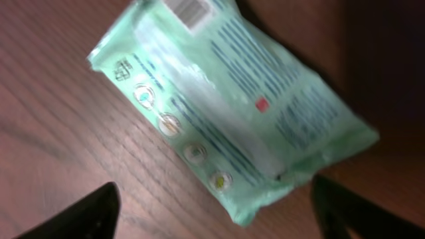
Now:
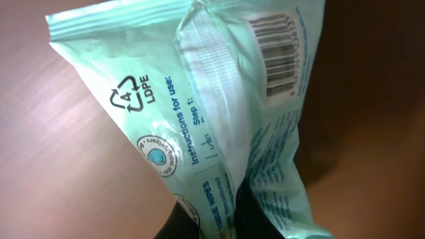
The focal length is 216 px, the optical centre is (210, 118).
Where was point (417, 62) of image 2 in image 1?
[382, 36]
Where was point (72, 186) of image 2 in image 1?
[111, 171]
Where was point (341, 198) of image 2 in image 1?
[355, 182]
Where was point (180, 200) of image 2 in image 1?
moved
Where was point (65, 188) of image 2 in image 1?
[107, 173]
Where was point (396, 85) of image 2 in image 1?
[370, 59]
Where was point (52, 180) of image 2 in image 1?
[98, 166]
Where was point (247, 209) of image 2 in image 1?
on the gripper
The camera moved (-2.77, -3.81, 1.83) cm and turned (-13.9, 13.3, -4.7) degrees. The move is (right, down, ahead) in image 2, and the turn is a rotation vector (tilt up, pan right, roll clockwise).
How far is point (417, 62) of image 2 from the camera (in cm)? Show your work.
In image 1: (382, 36)
Lens distortion: small
Corrected for the turn = (382, 36) rotated by (13.9, -13.3, 4.7) degrees = (333, 0)
Shift in x = 333 - 417 = -84 px
Pixels from centre = 333 - 210 = 123 px
Depth = (focal length × move right - pixels from centre × move ahead) / shift = (216 × (-2.77) - 123 × 1.83) / (-84) = (-598.32 - 225.09) / (-84) = -823.41 / (-84) = 9.8 cm
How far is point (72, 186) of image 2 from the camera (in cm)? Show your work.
In image 1: (111, 171)
Lens distortion: small
Corrected for the turn = (111, 171) rotated by (13.9, -13.3, 4.7) degrees = (43, 110)
Shift in y = 110 - 186 = -76 px
Pixels from centre = 110 - 118 = -8 px
Depth = (focal length × move down - pixels from centre × move ahead) / shift = (216 × (-3.81) - (-8) × 1.83) / (-76) = (-822.96 - (-14.64)) / (-76) = -808.32 / (-76) = 10.6 cm
